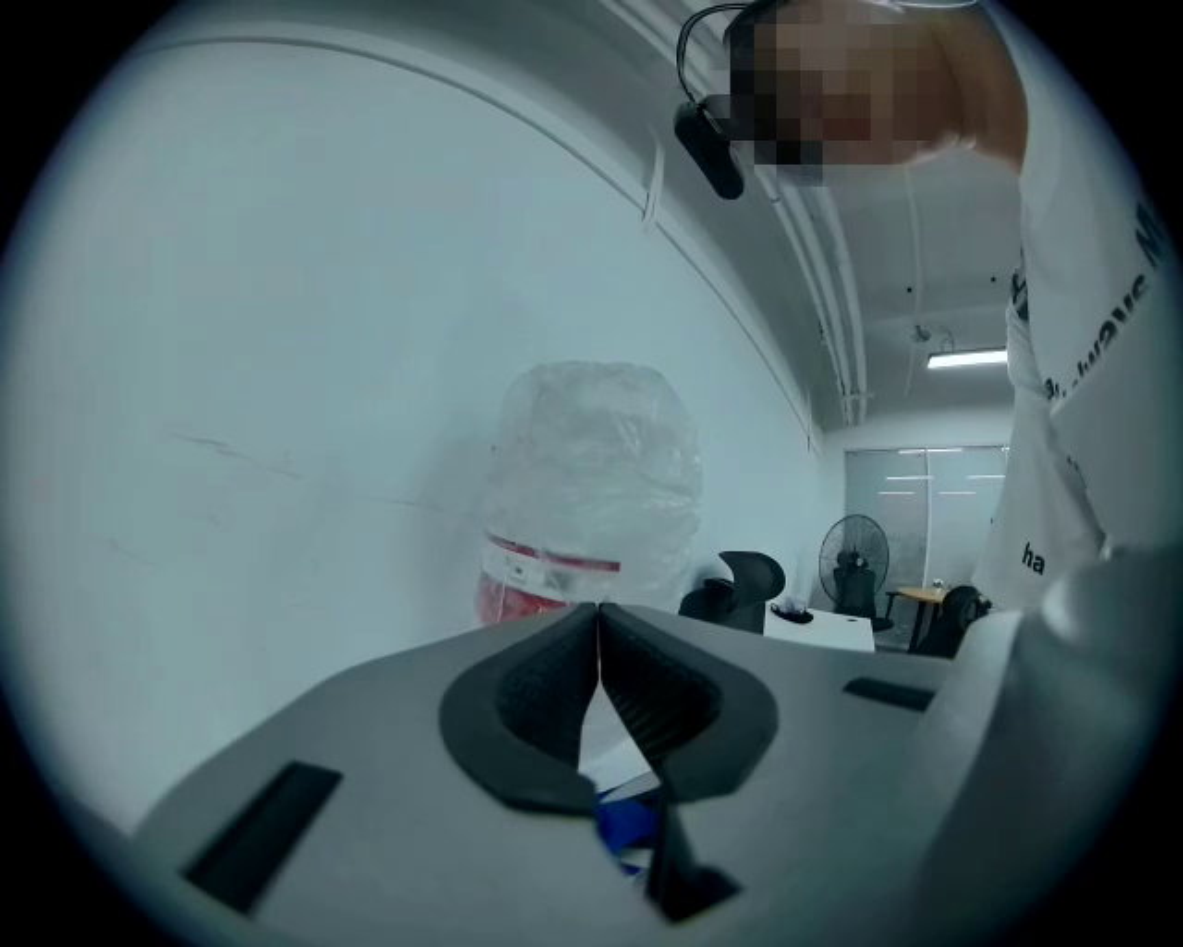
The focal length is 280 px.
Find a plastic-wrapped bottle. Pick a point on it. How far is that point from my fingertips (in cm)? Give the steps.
Where the fingertips would meet: pixel (613, 596), depth ≈ 11.0 cm
Plastic-wrapped bottle: pixel (594, 494), depth ≈ 22.6 cm
Forward = object depth - fingertip depth = 22.6 - 11.0 = 11.6 cm
Right of the fingertips ≈ -0.8 cm
Down from the fingertips ≈ -3.2 cm
Total distance = √(forward² + right² + down²) = √(11.6² + (-0.8)² + (-3.2)²) = 12.1 cm
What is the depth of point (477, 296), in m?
0.39
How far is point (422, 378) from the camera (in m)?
0.34
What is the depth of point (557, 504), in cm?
22.7
